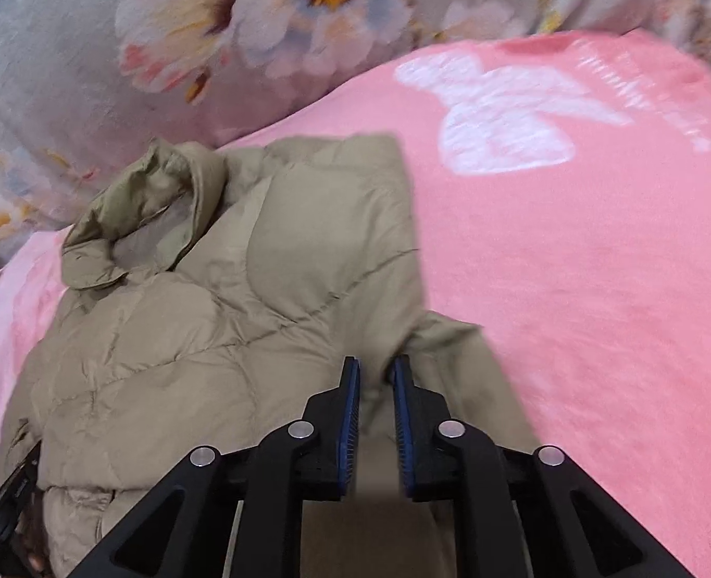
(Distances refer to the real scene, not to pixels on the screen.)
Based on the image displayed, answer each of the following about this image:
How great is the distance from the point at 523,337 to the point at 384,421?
0.237ft

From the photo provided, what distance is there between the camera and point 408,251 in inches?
5.21

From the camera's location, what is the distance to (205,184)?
208 mm

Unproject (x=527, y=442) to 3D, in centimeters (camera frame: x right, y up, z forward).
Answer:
(5.8, -5.3, 9.0)

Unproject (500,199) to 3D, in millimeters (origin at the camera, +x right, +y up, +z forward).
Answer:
(89, 55, 180)

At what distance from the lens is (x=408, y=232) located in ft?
0.455

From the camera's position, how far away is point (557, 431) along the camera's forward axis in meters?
0.099

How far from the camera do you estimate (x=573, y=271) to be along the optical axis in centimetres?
13.7

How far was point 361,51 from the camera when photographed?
35.0 cm

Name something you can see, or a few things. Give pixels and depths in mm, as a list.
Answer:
- jacket [275, 277]: 147 mm

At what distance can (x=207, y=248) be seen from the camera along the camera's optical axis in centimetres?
18.7

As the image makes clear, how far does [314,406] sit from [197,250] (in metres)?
0.150

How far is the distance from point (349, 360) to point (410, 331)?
0.025 meters

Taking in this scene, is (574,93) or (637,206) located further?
(574,93)

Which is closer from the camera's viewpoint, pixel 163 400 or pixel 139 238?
pixel 163 400

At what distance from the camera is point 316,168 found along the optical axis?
18.0 cm

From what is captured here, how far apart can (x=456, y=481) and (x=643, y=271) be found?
0.152 metres

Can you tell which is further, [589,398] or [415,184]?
[415,184]
